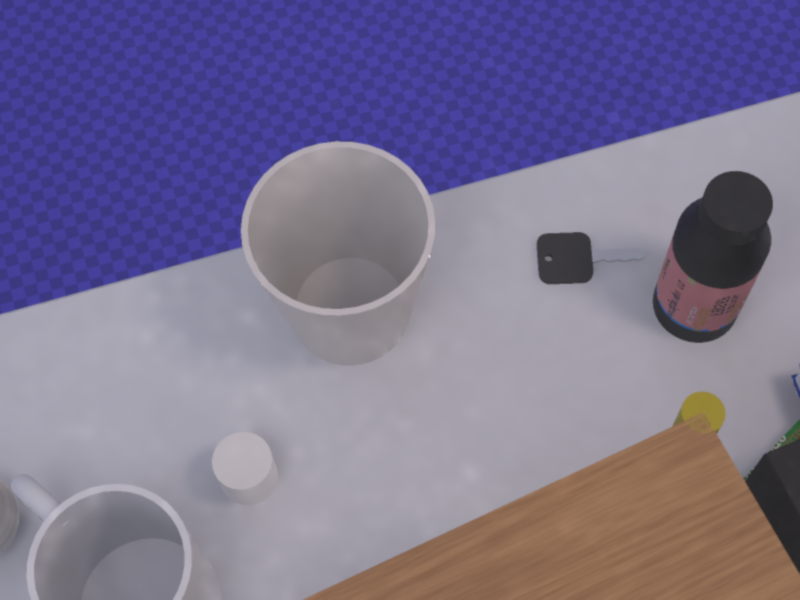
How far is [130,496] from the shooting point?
0.591 metres

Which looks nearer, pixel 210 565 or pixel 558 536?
pixel 558 536

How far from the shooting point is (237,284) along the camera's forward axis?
716mm

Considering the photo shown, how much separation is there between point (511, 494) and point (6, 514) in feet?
0.772

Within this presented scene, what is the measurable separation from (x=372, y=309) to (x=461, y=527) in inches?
7.22

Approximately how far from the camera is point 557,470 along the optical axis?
67.1cm

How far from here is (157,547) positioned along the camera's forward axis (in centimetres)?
65.7

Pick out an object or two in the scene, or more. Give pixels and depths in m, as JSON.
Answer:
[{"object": "cup", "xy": [340, 247], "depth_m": 0.707}, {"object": "key", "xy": [575, 257], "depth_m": 0.713}]

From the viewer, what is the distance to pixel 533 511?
440 mm

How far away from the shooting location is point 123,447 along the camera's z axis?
0.682m

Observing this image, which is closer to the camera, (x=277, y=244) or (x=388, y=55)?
(x=277, y=244)

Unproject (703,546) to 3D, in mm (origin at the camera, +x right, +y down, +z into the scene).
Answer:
(95, 77, 434)

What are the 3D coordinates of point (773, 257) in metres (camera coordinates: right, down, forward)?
(0.191, -0.022, 0.714)

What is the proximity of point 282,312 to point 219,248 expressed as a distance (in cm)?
79.4

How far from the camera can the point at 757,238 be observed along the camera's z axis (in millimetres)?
614

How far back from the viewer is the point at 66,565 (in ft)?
2.024

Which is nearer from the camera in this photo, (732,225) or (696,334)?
(732,225)

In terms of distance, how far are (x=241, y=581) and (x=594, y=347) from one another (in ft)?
0.680
